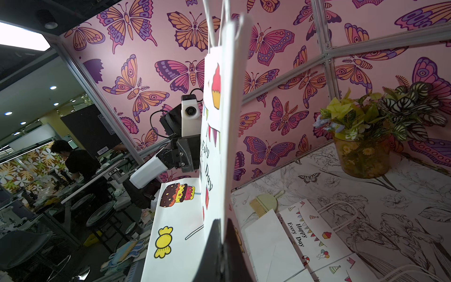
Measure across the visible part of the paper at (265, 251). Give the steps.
Physical size ~ 13.7 cm
Edges: (252, 259), (288, 239)
Size in the image = sqrt((288 - 252)**2 + (259 - 239)**2) = 41 px
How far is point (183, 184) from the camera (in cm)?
25.9
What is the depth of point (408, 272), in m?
0.365
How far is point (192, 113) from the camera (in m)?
0.331
